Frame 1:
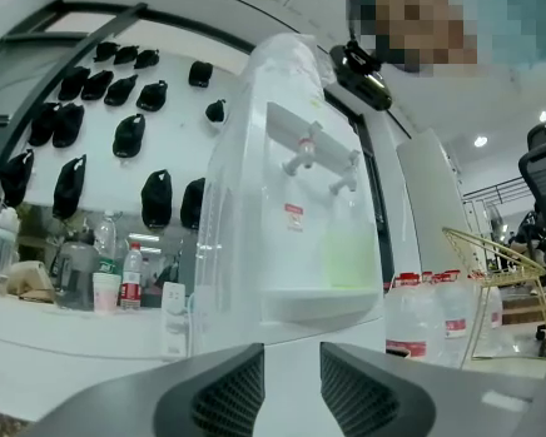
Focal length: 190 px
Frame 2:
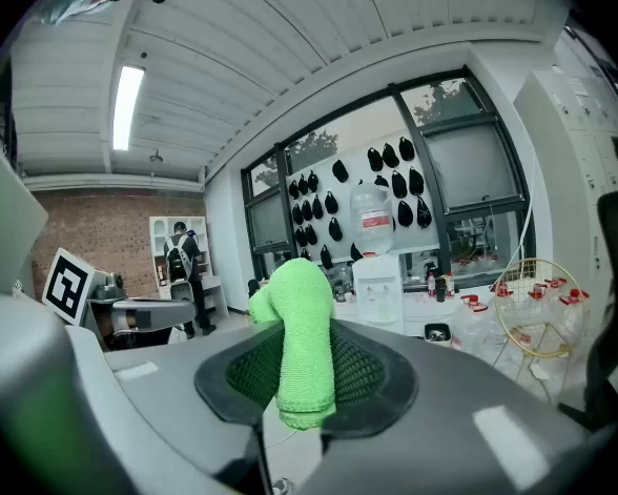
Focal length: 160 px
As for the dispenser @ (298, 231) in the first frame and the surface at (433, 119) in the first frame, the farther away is the surface at (433, 119) in the first frame.
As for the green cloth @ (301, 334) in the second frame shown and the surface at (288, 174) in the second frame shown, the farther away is the surface at (288, 174) in the second frame shown.
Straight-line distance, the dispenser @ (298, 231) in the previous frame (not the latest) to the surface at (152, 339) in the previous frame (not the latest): 42.8 centimeters.
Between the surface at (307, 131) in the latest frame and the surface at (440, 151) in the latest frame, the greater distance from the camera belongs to the surface at (307, 131) in the latest frame.
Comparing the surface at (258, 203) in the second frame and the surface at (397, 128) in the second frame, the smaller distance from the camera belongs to the surface at (397, 128) in the second frame.
